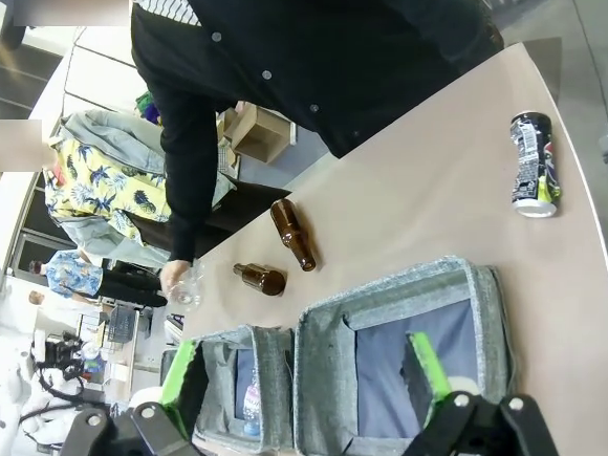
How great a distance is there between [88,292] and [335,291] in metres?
4.41

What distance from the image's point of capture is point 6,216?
4.55 meters

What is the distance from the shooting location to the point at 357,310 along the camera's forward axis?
1.770 ft

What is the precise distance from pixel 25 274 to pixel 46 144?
5.19 meters

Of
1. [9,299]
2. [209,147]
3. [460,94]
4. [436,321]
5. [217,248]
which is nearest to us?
[436,321]

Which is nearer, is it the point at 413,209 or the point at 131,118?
the point at 413,209

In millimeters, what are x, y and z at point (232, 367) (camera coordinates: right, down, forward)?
(-163, 318, 807)

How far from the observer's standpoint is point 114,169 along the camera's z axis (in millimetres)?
1140

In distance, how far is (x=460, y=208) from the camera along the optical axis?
0.46 m

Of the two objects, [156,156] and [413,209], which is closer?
[413,209]

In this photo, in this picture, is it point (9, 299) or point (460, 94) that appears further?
point (9, 299)

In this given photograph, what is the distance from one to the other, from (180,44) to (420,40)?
0.38 m

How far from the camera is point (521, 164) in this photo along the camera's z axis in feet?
1.18

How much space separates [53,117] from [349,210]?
5.90 m

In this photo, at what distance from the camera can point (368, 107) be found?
2.076ft

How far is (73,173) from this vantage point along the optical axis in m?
1.12

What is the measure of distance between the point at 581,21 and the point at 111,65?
18.368ft

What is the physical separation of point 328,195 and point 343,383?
1.154 ft

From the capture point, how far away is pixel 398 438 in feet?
1.37

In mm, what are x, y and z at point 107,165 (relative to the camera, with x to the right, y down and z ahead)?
(-657, -214, 1131)

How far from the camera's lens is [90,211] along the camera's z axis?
1195 millimetres

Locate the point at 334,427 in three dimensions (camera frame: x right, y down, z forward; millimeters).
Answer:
(46, 290, 494)

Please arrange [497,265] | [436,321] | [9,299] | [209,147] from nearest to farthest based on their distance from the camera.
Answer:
[497,265], [436,321], [209,147], [9,299]
